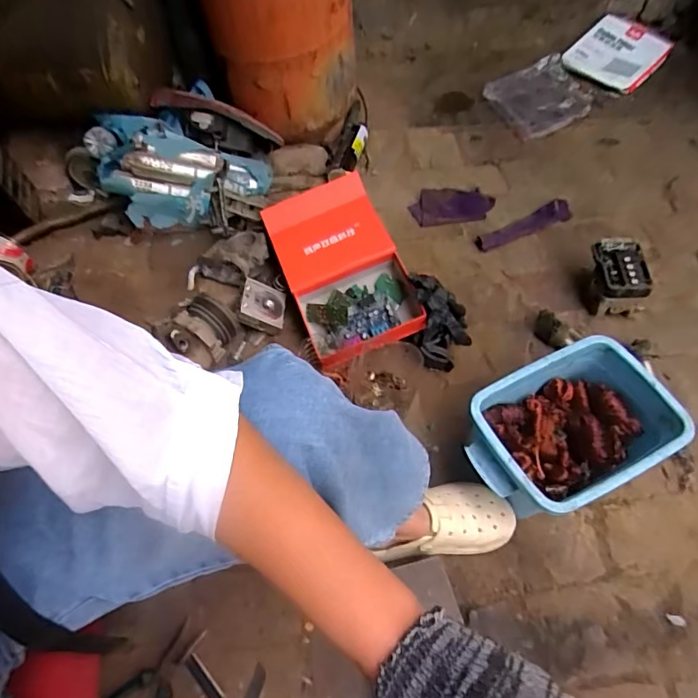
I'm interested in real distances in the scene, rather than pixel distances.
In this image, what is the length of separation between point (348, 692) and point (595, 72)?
143.9 centimetres

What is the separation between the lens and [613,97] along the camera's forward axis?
4.141 ft

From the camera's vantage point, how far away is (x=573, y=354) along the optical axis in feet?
2.538

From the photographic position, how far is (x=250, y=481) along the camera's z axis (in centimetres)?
30.0

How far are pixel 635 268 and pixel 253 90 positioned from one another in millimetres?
860

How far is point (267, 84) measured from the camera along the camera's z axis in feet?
3.536

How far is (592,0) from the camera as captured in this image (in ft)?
4.378

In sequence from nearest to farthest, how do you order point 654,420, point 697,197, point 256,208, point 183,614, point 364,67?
1. point 183,614
2. point 654,420
3. point 256,208
4. point 697,197
5. point 364,67

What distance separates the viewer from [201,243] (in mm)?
1074

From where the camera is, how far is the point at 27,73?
1008 millimetres

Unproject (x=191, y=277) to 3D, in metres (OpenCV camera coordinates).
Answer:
(-0.340, -0.151, 1.041)

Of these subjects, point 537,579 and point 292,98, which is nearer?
point 537,579

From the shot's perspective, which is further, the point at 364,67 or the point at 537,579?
the point at 364,67

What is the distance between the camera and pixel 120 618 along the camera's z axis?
685 millimetres

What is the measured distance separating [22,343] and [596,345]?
0.754 metres

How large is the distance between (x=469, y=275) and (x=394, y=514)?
60.2cm

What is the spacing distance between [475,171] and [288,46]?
495 mm

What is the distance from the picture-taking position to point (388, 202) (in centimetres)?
116.7

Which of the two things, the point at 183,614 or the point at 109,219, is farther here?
the point at 109,219

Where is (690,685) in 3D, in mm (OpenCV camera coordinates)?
(440, 439, 663)

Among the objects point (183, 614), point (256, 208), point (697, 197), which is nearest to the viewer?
point (183, 614)

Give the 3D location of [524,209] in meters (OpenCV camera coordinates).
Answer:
(0.378, -0.301, 1.141)

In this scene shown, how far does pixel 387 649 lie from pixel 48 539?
0.291m
